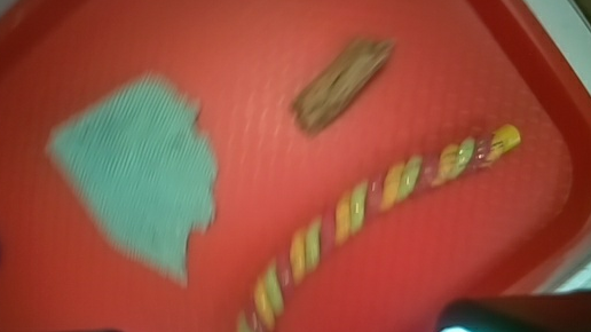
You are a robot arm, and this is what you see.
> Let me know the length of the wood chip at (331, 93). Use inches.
2.5 in or so.
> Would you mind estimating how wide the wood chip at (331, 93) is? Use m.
It measures about 0.021 m.
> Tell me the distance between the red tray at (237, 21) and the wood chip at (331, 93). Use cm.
roughly 6.6 cm
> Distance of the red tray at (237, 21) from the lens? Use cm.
I'd estimate 20.4 cm.
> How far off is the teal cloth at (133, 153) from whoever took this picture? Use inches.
About 8.1 in from the camera.
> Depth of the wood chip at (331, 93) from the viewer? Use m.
Around 0.199 m.
